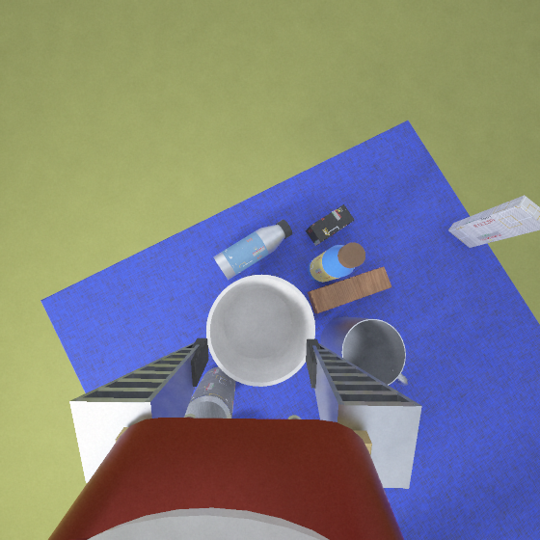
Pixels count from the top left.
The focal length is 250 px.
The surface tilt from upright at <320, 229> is 89°.
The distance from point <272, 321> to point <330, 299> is 10.2 cm.
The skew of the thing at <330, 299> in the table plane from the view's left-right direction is 18°.
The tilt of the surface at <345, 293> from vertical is 90°.
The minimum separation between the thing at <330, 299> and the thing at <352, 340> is 1.9 cm.
